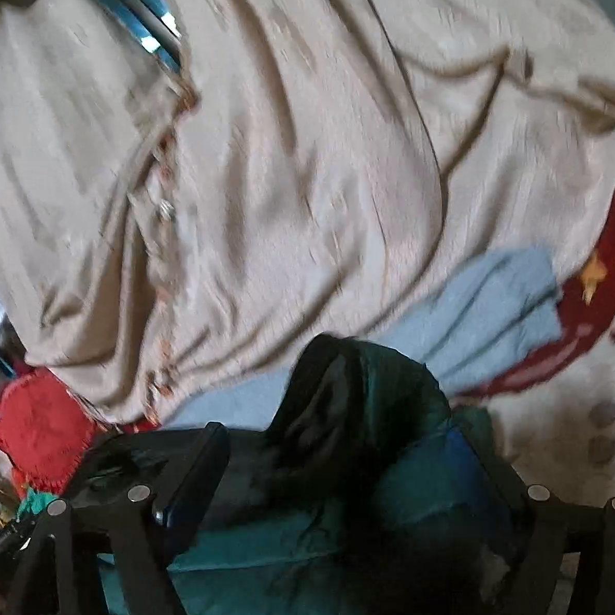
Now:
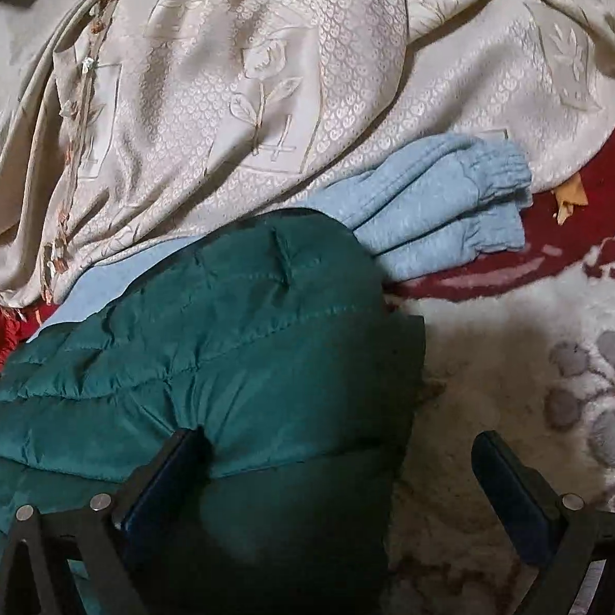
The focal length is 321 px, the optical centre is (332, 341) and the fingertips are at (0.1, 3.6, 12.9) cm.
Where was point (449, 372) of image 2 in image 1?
[518, 445]
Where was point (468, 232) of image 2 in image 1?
[519, 336]
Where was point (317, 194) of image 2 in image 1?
[399, 324]
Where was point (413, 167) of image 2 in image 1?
[469, 290]
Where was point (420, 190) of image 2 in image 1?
[478, 311]
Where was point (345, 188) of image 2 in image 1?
[422, 318]
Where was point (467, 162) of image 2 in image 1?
[507, 280]
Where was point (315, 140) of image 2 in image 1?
[387, 277]
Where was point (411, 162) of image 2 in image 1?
[466, 287]
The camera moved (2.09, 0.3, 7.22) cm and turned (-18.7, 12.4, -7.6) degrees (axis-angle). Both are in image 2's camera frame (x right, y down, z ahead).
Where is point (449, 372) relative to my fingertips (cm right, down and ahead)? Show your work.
In image 1: (518, 445)
Lens distortion: too large to triangulate
Depth ≈ 15.1 cm
Right of the camera ≈ 5.8 cm
Down from the camera ≈ 1.6 cm
From the fingertips = (right, down, depth) - fingertips = (5.8, 1.6, 15.1) - (0.1, 3.6, 12.9) = (5.7, -2.0, 2.2) cm
Would closing now pinch that exact spot? no
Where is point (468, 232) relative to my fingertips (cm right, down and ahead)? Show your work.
In image 1: (519, 336)
Lens distortion: too large to triangulate
Depth ≈ 19.8 cm
Right of the camera ≈ 9.4 cm
Down from the camera ≈ -7.5 cm
From the fingertips = (right, down, depth) - fingertips = (9.4, -7.5, 19.8) - (0.1, 3.6, 12.9) = (9.3, -11.1, 6.9) cm
Would closing now pinch that exact spot? no
